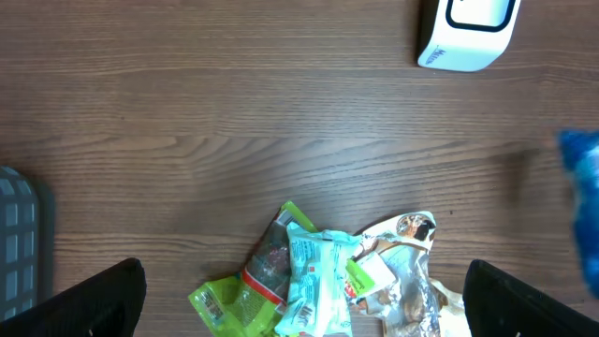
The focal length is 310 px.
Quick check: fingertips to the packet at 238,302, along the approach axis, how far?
0.163 m
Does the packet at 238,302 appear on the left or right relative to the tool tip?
left
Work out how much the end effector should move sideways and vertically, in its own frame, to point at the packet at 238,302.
left 0.069 m / down 0.204 m
